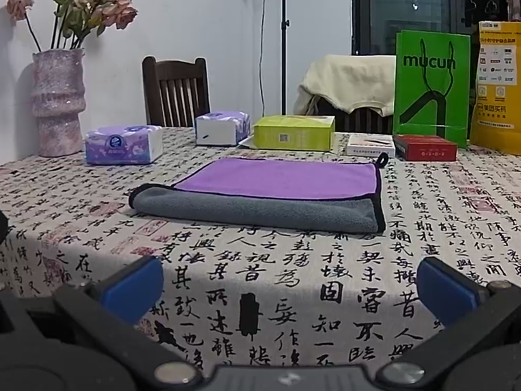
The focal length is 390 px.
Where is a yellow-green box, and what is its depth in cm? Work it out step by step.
Position in the image: (308, 133)
Opposite edges: (254, 132), (333, 133)
Apparent size = sqrt((333 - 254)**2 + (133 - 132)**2) = 79 px
Physical size ~ 16.6 cm
Depth = focal length * physical size / apparent size = 390 * 16.6 / 79 = 81.9 cm
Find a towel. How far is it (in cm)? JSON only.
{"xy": [352, 82], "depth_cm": 169.8}
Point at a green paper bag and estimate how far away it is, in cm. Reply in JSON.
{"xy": [433, 60], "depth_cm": 81.9}
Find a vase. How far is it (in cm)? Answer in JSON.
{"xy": [59, 103], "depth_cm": 72.6}
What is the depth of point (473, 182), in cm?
57.7
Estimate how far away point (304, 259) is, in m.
0.340
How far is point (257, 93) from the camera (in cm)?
219.0
